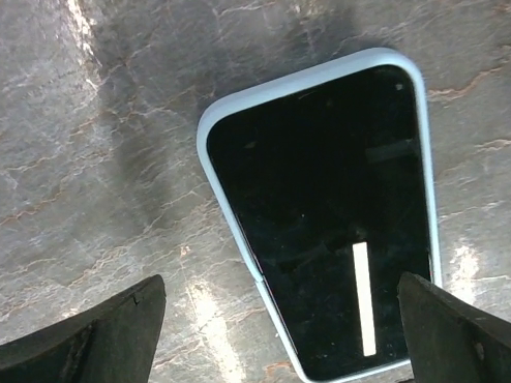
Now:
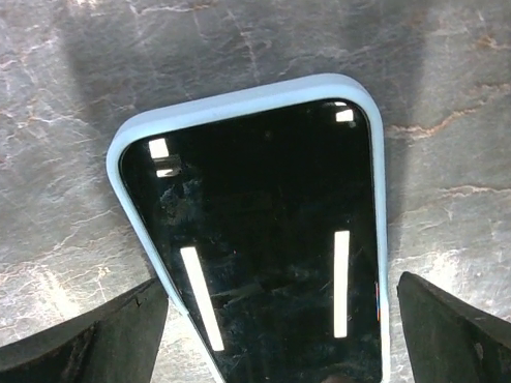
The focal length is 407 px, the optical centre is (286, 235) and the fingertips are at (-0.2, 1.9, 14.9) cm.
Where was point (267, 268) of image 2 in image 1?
[331, 229]
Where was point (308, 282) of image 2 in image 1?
[368, 239]
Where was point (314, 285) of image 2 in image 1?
[373, 241]
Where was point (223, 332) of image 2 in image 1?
[293, 298]
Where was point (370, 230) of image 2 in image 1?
[420, 184]
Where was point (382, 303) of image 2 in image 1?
[434, 259]
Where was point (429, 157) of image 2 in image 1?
[463, 116]
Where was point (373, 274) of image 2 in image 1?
[424, 227]
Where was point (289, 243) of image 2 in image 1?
[350, 203]
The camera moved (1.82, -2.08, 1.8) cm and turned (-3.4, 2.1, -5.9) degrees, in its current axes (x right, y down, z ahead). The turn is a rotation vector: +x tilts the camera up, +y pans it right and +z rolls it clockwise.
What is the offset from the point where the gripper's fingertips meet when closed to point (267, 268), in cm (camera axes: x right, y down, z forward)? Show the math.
In image 1: (331, 229)
Lens distortion: small
Without the rotation = (331, 229) rotated by (3.4, -2.1, 5.9) degrees = (318, 209)
Shift in y = 209 - 268 = -59 px
Pixels from centre = 209 - 235 = -26 px
Depth = (focal length · move down - pixels from centre · move ahead) / shift = (407 · (-2.08) - (-26) · 1.8) / (-59) = (-846.56 - (-46.8)) / (-59) = -799.76 / (-59) = 13.6 cm
Right of the camera = (x - centre x) · depth / focal length = (267 - 286) · 13.6 / 407 = -0.6 cm
Down from the camera = (y - centre y) · depth / focal length = (268 - 235) · 13.6 / 407 = 1.1 cm
Offset = (right, down, depth) - fingertips = (-0.6, 1.1, 13.6) - (-0.2, 1.9, 14.9) = (-0.4, -0.8, -1.3) cm
Between the fingers? maybe
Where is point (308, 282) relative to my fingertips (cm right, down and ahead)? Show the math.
In image 1: (368, 239)
Lens distortion: small
Without the rotation = (368, 239) rotated by (3.4, -2.1, 5.9) degrees = (353, 223)
Shift in y = 223 - 282 = -59 px
Pixels from centre = 223 - 235 = -12 px
Depth = (focal length · move down - pixels from centre · move ahead) / shift = (407 · (-2.08) - (-12) · 1.8) / (-59) = (-846.56 - (-21.6)) / (-59) = -824.96 / (-59) = 14.0 cm
Right of the camera = (x - centre x) · depth / focal length = (308 - 286) · 14.0 / 407 = 0.8 cm
Down from the camera = (y - centre y) · depth / focal length = (282 - 235) · 14.0 / 407 = 1.6 cm
Offset = (right, down, depth) - fingertips = (0.8, 1.6, 14.0) - (-0.2, 1.9, 14.9) = (1.0, -0.3, -0.9) cm
Between the fingers? yes
